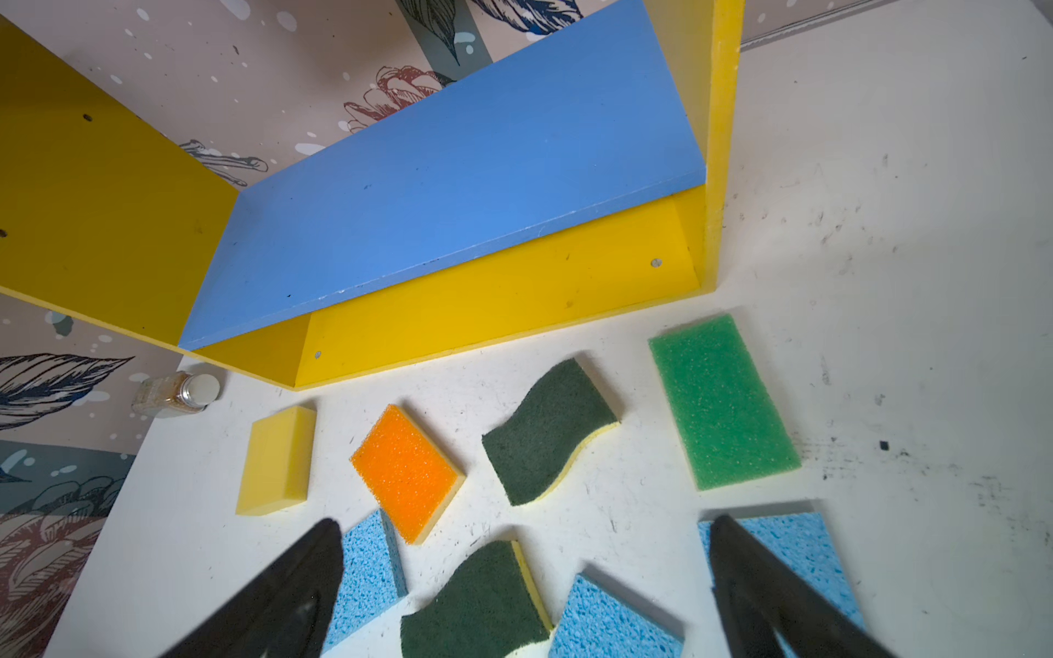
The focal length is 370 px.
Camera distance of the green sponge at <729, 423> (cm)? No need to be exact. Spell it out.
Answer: Twenty-seven centimetres
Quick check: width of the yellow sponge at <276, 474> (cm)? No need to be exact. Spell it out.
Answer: Eight centimetres
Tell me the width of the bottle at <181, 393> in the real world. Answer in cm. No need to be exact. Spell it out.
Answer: Six centimetres
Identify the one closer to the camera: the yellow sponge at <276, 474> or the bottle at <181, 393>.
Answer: The yellow sponge
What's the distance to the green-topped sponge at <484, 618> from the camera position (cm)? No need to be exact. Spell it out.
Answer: Twenty-seven centimetres
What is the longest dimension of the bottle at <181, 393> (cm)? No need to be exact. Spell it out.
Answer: Twelve centimetres
